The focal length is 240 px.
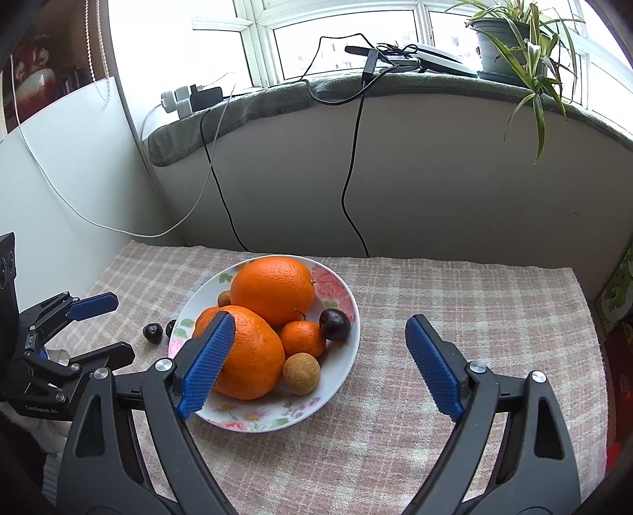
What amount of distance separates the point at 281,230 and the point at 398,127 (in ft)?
0.881

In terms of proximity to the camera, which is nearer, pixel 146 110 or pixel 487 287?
pixel 487 287

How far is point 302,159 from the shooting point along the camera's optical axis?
0.348 m

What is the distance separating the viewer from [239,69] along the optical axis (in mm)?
800

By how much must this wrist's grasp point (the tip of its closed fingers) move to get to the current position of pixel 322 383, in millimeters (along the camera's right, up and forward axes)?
(2, -58, 26)

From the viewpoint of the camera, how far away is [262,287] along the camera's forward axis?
0.185m

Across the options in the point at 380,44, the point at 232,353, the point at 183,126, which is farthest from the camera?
the point at 183,126

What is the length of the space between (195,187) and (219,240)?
134mm

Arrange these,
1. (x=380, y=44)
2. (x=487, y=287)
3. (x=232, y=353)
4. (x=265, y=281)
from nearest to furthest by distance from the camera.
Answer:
(x=232, y=353) < (x=265, y=281) < (x=487, y=287) < (x=380, y=44)

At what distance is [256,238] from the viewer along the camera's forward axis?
475 mm

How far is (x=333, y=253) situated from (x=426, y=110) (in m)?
0.288

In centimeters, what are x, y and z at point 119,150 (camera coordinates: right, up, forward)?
(-45.8, 23.0, 38.5)

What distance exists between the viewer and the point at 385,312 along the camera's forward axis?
0.221 m

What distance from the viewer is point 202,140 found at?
1.206ft

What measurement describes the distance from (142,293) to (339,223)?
1.120ft

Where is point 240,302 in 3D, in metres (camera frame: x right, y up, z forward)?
(-0.065, -0.043, 0.192)

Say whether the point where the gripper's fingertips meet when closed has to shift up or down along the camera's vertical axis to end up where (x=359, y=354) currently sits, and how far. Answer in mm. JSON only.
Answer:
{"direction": "down", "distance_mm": 53}

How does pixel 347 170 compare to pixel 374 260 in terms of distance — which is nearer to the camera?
pixel 374 260

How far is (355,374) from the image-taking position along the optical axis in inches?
7.11

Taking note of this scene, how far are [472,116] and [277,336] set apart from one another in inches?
13.34

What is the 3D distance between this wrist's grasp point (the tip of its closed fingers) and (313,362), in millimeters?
48

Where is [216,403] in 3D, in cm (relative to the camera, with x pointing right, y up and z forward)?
(-8.0, -12.0, 15.1)

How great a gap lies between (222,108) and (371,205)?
292mm

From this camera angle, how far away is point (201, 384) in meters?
0.071

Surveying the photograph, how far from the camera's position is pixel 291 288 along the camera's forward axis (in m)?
0.188

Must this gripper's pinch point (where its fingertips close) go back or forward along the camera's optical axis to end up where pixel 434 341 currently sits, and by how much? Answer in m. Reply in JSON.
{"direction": "back", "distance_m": 0.045}

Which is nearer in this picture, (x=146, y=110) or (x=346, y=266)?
(x=346, y=266)
